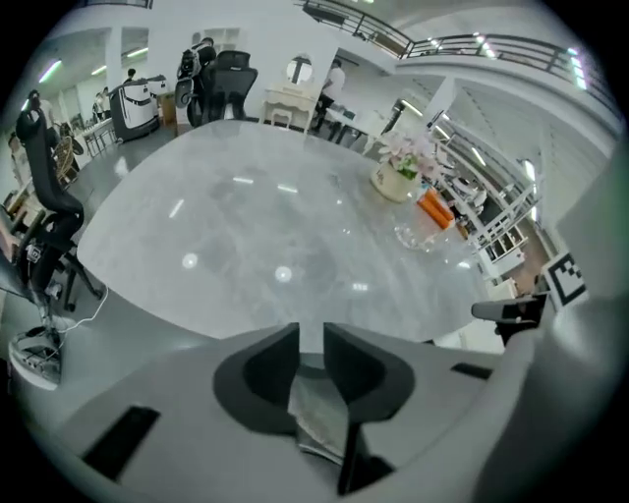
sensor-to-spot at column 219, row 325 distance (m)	0.126
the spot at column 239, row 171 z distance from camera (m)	0.256
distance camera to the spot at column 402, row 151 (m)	0.277
